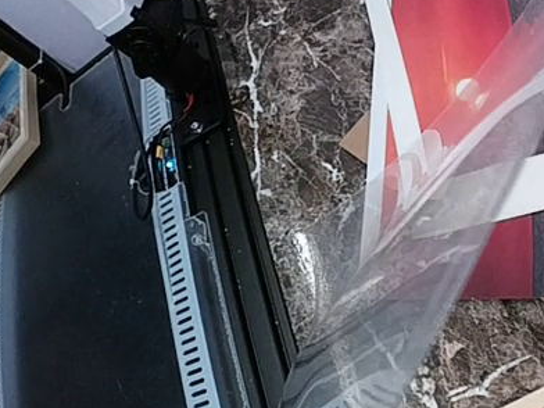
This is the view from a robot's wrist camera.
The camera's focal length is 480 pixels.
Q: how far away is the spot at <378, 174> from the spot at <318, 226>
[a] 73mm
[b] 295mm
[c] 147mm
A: [a]
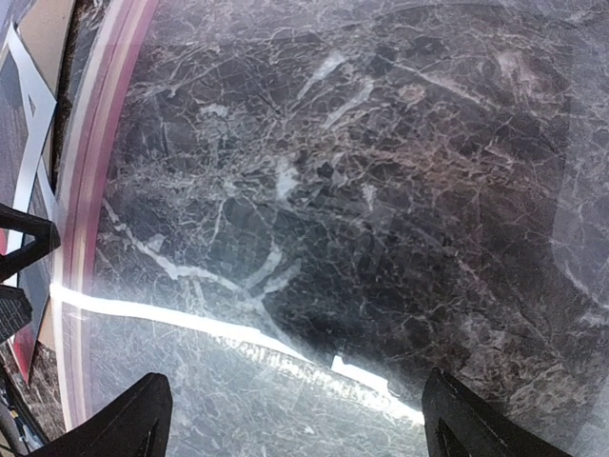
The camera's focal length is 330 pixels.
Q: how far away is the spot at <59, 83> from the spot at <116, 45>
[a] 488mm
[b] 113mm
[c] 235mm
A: [b]
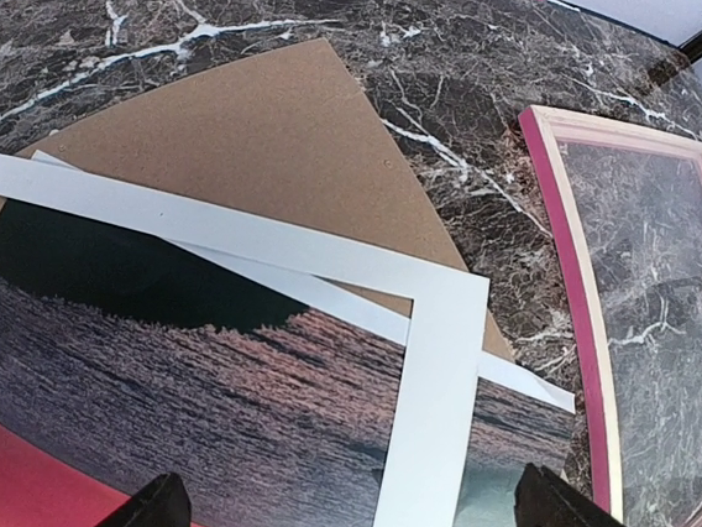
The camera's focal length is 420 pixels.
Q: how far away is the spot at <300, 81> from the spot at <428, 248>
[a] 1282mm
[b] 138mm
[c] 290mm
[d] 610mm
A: [b]
